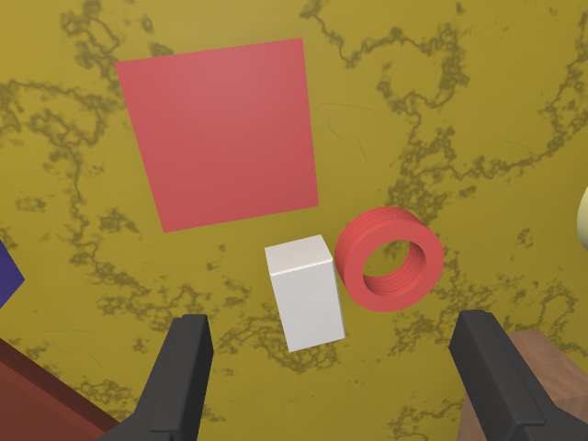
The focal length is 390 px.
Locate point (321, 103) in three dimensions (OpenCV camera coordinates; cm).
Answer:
(1.2, -5.1, 17.0)

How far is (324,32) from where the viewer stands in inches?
6.26

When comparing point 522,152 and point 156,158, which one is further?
point 522,152

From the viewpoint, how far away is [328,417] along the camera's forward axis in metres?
0.251

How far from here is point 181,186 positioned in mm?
173

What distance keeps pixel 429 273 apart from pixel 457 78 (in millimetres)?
92

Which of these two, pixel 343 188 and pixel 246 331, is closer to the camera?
pixel 343 188

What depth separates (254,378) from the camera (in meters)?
0.228

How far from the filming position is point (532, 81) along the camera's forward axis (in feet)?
0.594

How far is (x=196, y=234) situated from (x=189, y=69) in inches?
2.90

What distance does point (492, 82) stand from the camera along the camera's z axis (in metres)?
0.178

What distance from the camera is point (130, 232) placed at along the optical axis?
0.180 metres

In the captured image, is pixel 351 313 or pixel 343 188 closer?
pixel 343 188

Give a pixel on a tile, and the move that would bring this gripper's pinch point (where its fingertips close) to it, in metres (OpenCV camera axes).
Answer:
[223, 132], offset (-0.040, -0.066, 0.064)

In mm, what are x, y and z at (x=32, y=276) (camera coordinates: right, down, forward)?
(-121, 26, 182)

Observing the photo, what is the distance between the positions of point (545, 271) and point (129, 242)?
0.230 m

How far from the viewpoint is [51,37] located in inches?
5.71

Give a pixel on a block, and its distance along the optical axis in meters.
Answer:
(306, 292), 0.177 meters

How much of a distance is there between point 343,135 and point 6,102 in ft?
0.446
